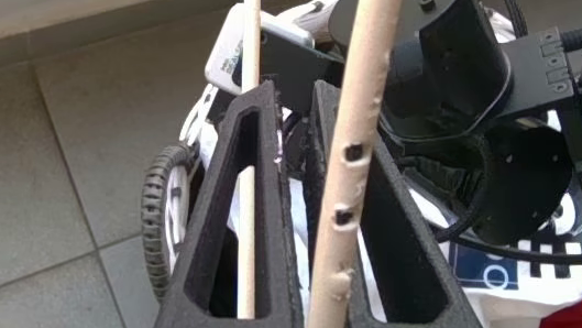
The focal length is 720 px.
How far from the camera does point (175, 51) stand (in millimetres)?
909

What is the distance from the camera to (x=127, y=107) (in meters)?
0.87

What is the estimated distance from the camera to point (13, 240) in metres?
0.78

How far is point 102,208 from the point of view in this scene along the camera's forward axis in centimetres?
82.1

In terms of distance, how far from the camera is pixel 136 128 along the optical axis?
86.2 cm

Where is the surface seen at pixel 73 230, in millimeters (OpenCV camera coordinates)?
(-249, 76, 801)

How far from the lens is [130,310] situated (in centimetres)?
79.7

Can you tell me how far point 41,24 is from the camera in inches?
29.84

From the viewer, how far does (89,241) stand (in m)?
0.81

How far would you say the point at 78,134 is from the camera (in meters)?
0.83
